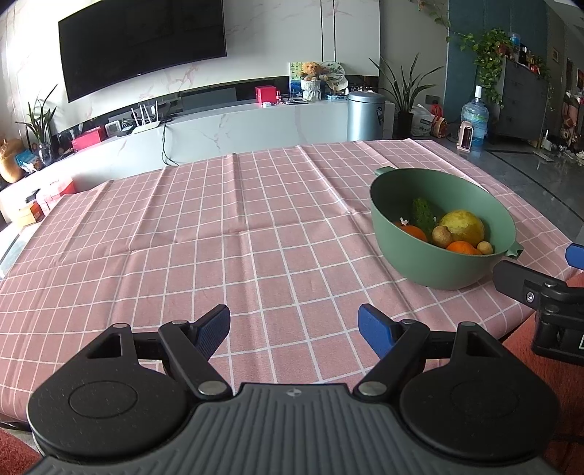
Of the two, the surface at (x=499, y=205) and the surface at (x=380, y=136), the farther is the surface at (x=380, y=136).
The surface at (x=380, y=136) lies at a distance from the surface at (x=476, y=144) of about 1.14 m.
Seen from the camera, the surface at (x=231, y=138) lies at a depth of 1.69 m.
Behind the surface at (x=142, y=312), at a greater camera distance, sits the surface at (x=124, y=58), by 0.96 m.
From the viewpoint of this photo, the surface at (x=434, y=53) is 1.77 m away.
In camera coordinates, the surface at (x=476, y=144) has a depth of 1.95 m.
The estimated distance from the surface at (x=142, y=312) to the surface at (x=124, y=58) is 1.89 m.
